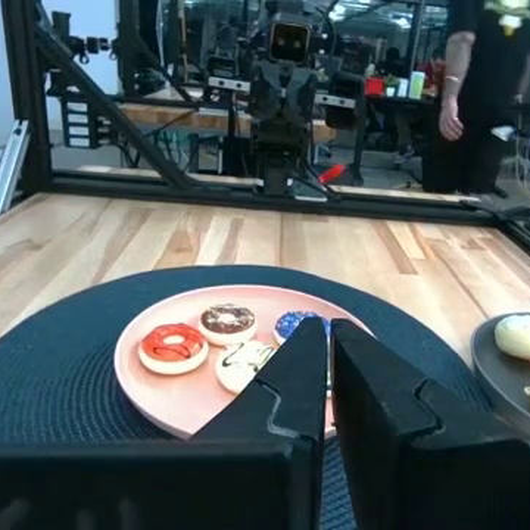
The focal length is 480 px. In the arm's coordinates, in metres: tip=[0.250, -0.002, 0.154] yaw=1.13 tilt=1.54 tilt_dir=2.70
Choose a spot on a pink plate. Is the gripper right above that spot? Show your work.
Pink plate: at (139, 386)
Where the gripper would land: below the image
Error right in the image: about -0.107 m
Error up in the image: about 0.173 m
Image right, in the arm's axes = (cos(yaw), sin(yaw)) = (cos(1.13), sin(1.13)) = (0.427, 0.904)
Image up, in the arm's axes = (-sin(yaw), cos(yaw)) = (-0.904, 0.427)
Move = error right * image right + error up * image up = -0.107 * (0.427, 0.904) + 0.173 * (-0.904, 0.427) = (-0.202, -0.023) m
Goal = tip + move = (0.250, -0.002) + (-0.202, -0.023) = (0.048, -0.025) m
Distance to move = sqrt((-0.202)^2 + (-0.023)^2) = 0.203 m
Lined up (within 0.02 m)? 0.203 >= 0.02, so no
